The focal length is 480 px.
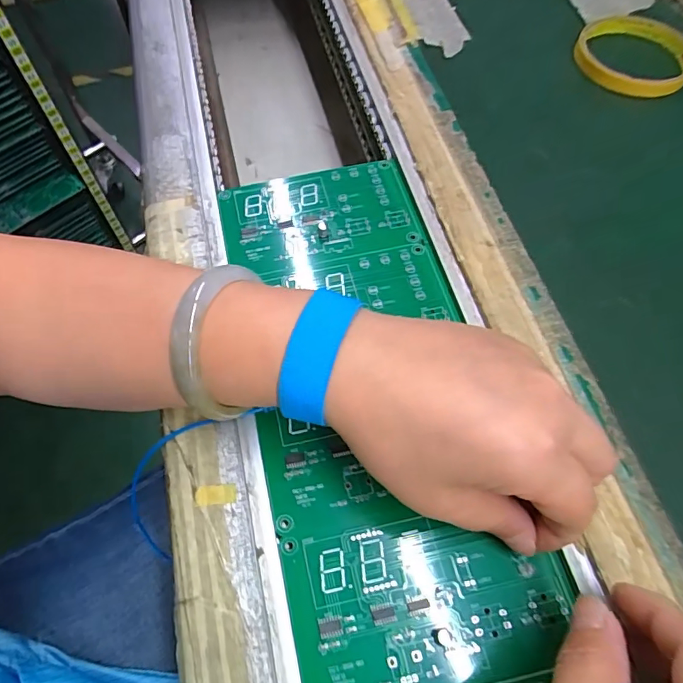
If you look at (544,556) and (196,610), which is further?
(544,556)

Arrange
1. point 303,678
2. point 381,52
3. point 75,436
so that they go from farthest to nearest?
point 75,436
point 381,52
point 303,678

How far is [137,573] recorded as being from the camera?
0.357 m

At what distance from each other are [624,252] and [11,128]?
72.7 centimetres

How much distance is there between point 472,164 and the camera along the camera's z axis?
32.6 cm

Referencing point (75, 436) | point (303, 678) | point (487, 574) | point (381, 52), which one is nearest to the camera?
point (303, 678)

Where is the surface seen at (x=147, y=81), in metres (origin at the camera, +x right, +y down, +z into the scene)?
(-0.155, -0.206, 0.386)

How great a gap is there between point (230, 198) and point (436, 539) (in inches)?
9.63

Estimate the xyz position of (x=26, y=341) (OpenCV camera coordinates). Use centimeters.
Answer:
(-14.2, 0.0, 20.8)

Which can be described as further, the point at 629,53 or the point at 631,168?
the point at 629,53

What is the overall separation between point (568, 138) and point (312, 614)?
1.116 ft

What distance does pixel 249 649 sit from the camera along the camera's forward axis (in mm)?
189

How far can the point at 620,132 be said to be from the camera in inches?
14.15

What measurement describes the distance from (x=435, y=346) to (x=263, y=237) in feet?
0.541

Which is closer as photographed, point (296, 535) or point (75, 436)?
point (296, 535)

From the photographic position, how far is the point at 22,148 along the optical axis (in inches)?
25.56

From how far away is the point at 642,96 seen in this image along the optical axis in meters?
0.377

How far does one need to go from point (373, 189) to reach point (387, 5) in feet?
0.638

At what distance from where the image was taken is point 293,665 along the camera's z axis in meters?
0.195

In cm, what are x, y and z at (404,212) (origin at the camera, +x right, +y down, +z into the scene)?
(4.0, -8.3, 31.9)

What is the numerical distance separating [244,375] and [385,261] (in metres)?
0.138

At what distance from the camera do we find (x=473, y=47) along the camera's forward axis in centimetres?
39.3

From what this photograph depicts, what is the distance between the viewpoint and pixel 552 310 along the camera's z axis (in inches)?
10.68
